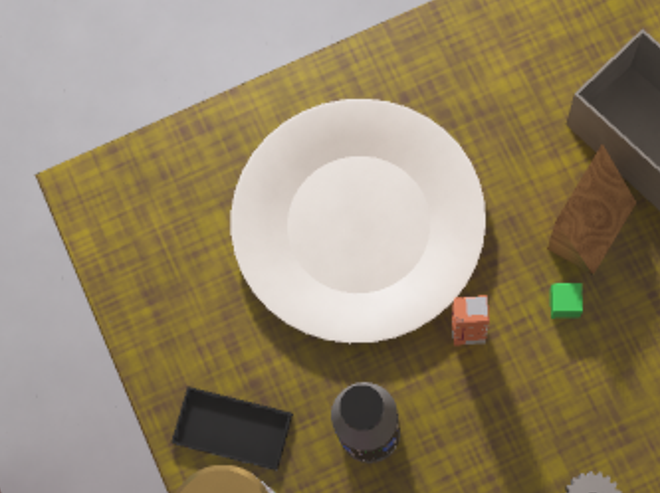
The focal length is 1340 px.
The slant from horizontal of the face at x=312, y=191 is 1 deg.
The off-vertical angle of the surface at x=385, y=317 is 69 deg.
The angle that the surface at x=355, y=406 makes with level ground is 0 deg.
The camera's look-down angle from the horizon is 74 deg.
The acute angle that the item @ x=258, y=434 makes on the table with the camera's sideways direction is 15 deg.
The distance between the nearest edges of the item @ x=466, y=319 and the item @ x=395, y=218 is 0.008 m.
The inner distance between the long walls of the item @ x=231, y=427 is 0.042 m.
